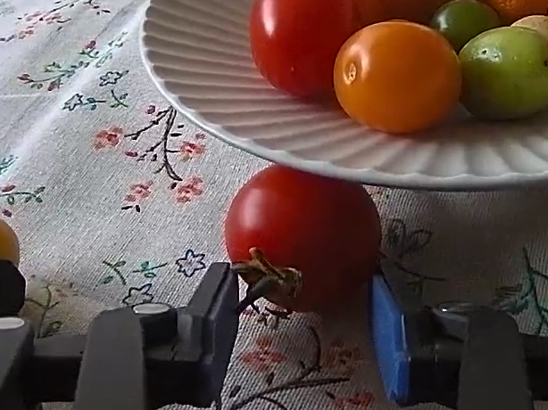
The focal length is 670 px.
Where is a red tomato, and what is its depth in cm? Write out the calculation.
Location: (319, 226)
Edges: (225, 222), (377, 259)
Size in pixels = sqrt((377 - 225)^2 + (259 - 222)^2) = 156 px
Real size ≈ 3.8 cm
Depth = focal length * real size / size in pixels = 670 * 3.8 / 156 = 16.3 cm
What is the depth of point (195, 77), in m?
0.19
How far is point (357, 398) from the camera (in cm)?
14.6
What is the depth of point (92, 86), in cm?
26.0
